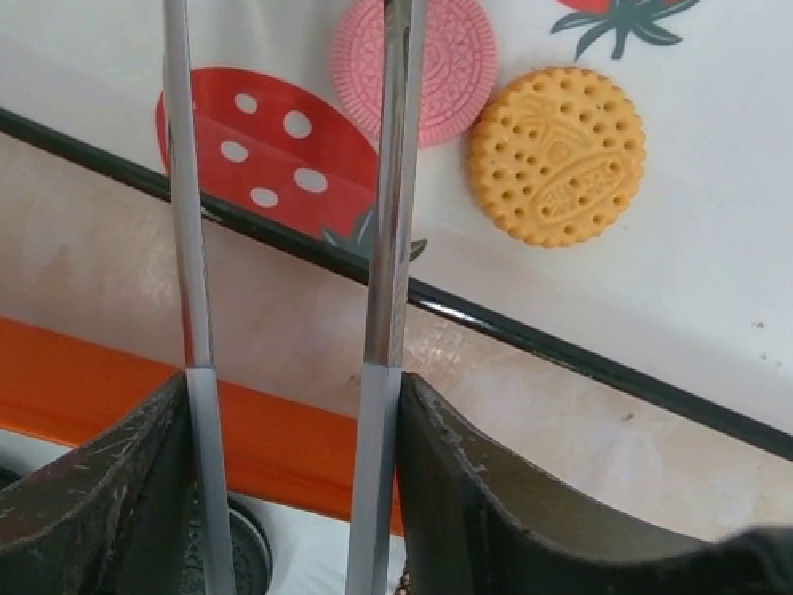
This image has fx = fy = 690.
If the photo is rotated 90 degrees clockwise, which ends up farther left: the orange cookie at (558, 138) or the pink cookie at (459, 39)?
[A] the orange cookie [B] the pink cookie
A

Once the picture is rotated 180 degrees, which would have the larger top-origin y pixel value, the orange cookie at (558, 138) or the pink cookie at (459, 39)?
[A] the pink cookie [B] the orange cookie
A

